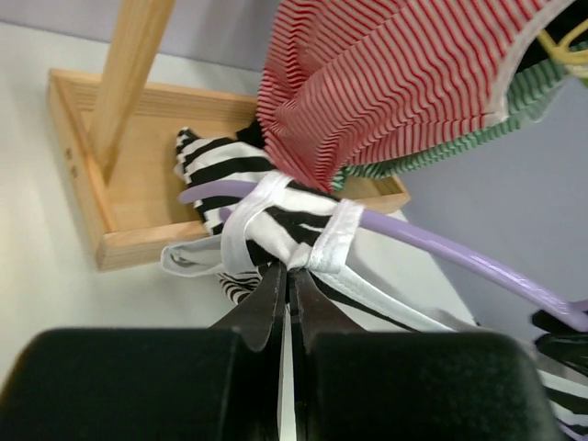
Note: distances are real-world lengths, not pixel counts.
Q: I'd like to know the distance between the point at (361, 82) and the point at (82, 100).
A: approx 33.7cm
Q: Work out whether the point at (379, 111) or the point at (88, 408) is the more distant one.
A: the point at (379, 111)
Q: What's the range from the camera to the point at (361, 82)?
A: It's 40.9cm away.
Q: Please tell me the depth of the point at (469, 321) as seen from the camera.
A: I'd say 69.1cm.
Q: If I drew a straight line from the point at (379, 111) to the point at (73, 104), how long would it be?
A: Just about 34.1cm.
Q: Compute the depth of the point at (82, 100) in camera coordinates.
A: About 43.2cm from the camera.
